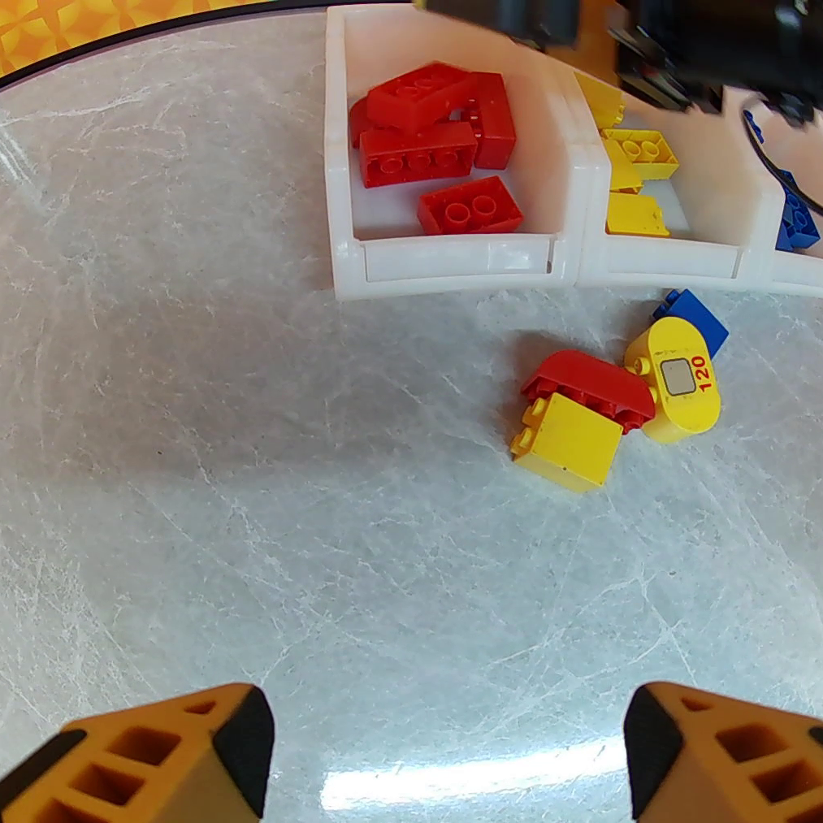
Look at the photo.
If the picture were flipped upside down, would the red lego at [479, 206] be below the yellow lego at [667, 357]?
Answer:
yes
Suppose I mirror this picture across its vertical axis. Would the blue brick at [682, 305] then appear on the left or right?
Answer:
left
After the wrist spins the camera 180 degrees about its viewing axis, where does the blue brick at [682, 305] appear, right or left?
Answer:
left
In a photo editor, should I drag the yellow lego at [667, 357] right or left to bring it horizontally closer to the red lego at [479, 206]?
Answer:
left
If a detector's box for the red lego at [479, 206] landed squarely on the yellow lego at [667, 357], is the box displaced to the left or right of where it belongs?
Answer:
right
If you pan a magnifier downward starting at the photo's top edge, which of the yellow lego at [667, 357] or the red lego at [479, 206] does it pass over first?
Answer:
the red lego
